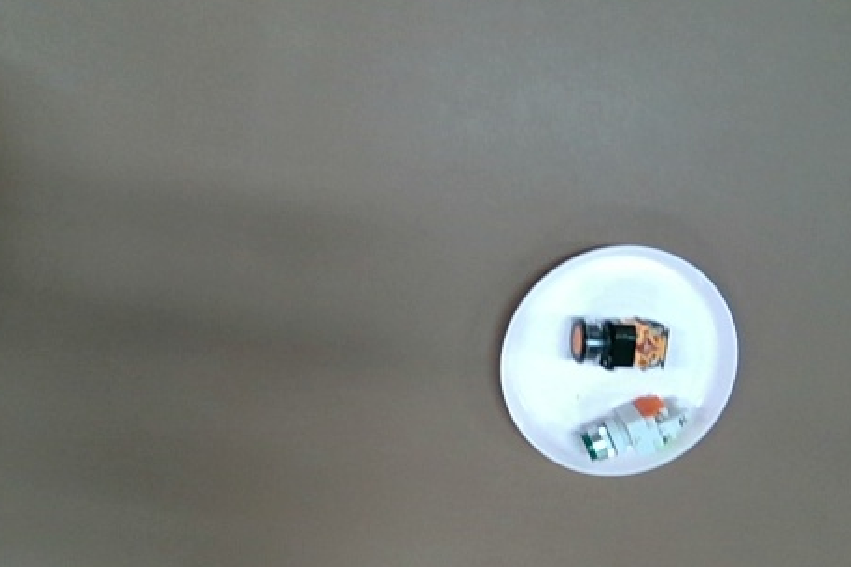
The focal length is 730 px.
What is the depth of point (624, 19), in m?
0.51
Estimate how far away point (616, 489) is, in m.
0.60
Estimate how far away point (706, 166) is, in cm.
53.8
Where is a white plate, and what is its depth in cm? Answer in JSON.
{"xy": [557, 394], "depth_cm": 57.3}
